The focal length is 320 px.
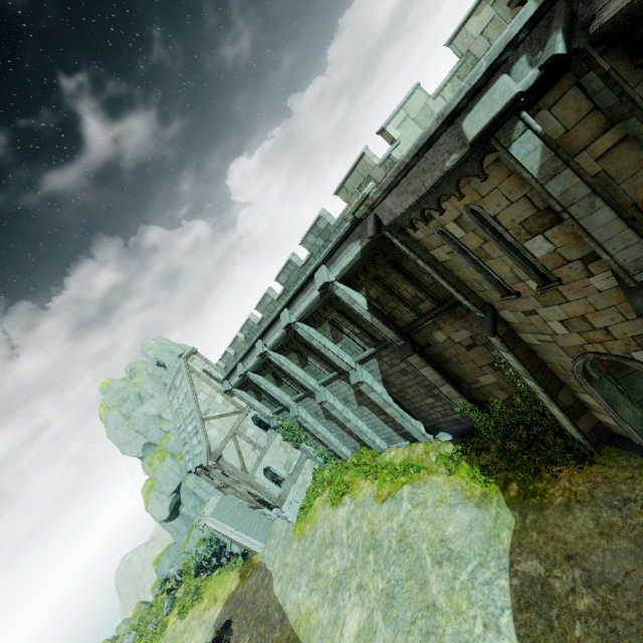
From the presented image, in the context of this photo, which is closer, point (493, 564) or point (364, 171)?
point (493, 564)

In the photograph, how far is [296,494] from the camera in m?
22.9

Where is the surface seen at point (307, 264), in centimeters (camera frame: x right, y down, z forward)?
(-76, -318, 1802)

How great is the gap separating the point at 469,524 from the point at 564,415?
545cm

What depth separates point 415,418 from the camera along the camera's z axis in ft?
53.4

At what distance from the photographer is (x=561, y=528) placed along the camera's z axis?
30.8 feet

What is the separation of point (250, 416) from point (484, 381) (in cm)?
1712

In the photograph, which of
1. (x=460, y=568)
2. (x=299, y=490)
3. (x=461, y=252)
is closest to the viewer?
(x=461, y=252)

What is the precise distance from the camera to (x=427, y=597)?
35.6 feet

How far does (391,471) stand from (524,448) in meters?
6.75

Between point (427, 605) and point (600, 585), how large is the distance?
5214 mm

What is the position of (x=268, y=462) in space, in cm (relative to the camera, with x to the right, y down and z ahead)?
(-384, 1028, 2342)

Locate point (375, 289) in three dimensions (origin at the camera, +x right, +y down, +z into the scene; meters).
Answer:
(2.12, -1.25, 12.67)

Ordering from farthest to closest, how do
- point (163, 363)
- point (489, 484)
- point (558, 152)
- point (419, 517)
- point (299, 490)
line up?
point (163, 363), point (299, 490), point (419, 517), point (489, 484), point (558, 152)

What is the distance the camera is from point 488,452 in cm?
1303

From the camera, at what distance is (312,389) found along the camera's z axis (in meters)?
18.9

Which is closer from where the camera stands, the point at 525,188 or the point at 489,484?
the point at 525,188

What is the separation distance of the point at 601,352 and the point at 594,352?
131 millimetres

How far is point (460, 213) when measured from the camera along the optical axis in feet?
22.7

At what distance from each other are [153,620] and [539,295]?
40.7 meters

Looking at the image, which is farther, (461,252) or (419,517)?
(419,517)

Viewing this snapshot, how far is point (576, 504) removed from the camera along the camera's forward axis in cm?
948

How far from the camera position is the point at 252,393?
23734mm
